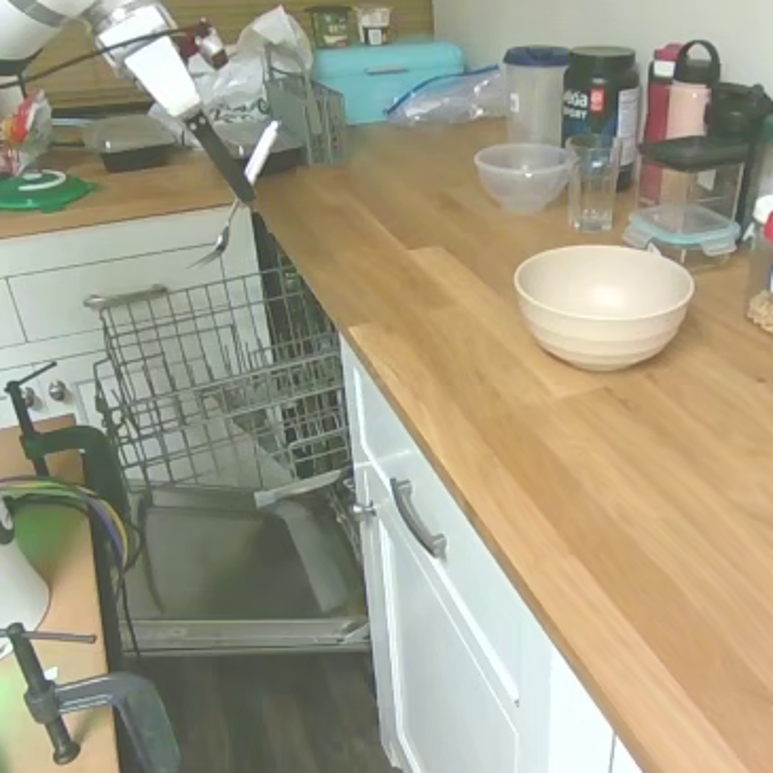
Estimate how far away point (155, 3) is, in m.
0.86
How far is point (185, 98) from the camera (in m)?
0.81
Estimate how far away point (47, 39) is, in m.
0.81
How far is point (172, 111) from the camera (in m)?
0.81
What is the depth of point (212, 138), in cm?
89.7
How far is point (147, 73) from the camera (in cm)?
80.2
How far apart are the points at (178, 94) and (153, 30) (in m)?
0.07
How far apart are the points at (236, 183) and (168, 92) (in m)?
0.13
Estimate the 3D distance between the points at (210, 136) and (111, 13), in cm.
15.2
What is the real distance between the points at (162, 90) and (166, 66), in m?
0.02
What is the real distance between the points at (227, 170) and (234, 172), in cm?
0.7
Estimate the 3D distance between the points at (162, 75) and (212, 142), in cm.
10.5
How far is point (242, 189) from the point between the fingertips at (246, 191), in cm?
1.0
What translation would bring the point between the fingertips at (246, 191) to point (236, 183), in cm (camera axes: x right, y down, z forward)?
-0.8, -0.7, -1.4
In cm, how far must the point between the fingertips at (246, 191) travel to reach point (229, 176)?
2.6
